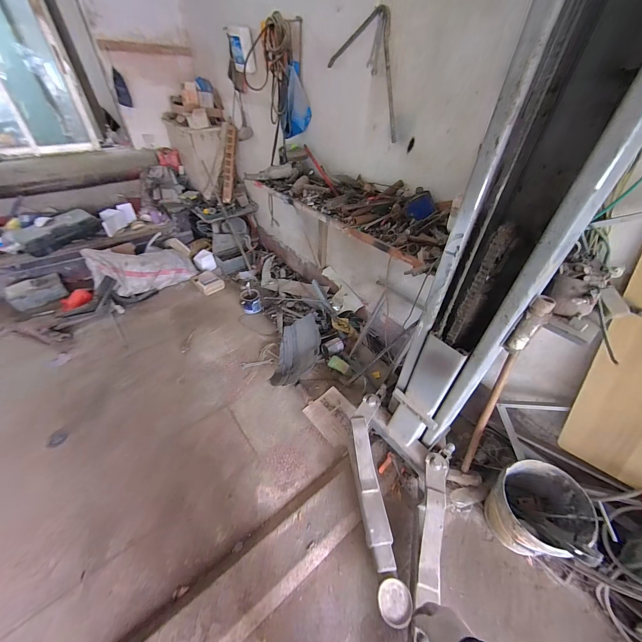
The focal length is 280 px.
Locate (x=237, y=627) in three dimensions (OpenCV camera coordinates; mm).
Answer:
(-312, 1148, 1035)

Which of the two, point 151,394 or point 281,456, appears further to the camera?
point 151,394

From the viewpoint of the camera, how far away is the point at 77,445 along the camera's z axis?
1566 mm

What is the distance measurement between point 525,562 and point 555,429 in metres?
0.583

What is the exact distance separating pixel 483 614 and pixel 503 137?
1647 millimetres

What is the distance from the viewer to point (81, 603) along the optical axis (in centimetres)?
110.4

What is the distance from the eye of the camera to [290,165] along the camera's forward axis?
6.193 ft

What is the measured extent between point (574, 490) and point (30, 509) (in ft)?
7.858

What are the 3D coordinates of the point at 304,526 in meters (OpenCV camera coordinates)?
(-0.075, 0.941, 1.263)

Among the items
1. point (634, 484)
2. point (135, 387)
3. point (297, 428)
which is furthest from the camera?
point (135, 387)

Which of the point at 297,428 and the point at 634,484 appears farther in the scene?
the point at 297,428

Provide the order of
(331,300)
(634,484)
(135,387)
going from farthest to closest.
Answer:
(331,300), (135,387), (634,484)

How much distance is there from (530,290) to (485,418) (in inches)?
33.96

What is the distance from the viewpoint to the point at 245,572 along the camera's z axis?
113.3 centimetres

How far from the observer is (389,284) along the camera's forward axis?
1.812m

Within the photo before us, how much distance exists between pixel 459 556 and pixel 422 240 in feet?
4.525

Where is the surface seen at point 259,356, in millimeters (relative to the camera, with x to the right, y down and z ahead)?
(-454, 259, 2020)

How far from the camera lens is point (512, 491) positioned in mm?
1269

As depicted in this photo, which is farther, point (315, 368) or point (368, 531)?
point (315, 368)

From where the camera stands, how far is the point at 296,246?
8.480ft

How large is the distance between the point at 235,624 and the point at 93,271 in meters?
2.495

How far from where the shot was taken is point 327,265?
231.6 centimetres

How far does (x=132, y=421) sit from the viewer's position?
167.4 cm
